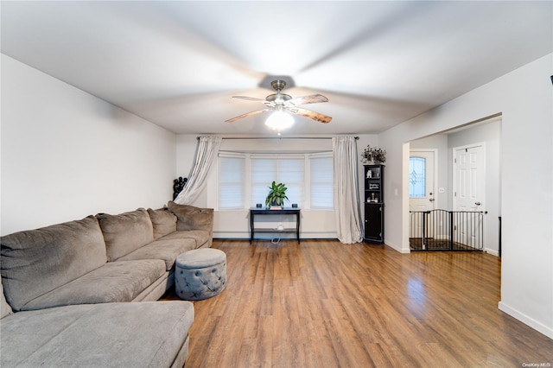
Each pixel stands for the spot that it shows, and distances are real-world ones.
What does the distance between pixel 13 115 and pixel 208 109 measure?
203cm

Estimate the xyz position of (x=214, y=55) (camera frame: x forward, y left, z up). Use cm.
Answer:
(203, 54, 112)

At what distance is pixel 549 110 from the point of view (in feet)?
6.73

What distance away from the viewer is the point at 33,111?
7.39 feet

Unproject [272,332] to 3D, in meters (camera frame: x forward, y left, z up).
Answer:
(2.12, 0.04, -1.35)

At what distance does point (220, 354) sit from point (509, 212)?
309 cm

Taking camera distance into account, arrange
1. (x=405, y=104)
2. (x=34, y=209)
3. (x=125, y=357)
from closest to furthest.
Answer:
(x=125, y=357) < (x=34, y=209) < (x=405, y=104)

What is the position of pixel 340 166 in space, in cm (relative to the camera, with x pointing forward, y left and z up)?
(528, -144, 40)

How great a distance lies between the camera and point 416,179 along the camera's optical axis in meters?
5.68

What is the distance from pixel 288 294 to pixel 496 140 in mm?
4864

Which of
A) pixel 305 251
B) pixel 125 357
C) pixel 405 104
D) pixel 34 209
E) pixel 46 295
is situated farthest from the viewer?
pixel 305 251

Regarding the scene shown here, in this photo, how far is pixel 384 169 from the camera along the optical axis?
17.0 feet

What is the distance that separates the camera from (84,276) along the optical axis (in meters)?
2.17

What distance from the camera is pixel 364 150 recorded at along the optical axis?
5422 millimetres

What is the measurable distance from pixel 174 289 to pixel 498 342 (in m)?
3.37

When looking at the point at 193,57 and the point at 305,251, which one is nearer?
the point at 193,57

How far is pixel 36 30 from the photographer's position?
171 centimetres

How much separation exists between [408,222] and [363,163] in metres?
1.61

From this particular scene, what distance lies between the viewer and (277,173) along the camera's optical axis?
5.78 m

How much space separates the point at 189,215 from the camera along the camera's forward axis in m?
4.41

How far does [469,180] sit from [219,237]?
5.65 meters

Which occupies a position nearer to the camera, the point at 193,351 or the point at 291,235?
the point at 193,351

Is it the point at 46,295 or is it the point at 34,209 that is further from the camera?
the point at 34,209
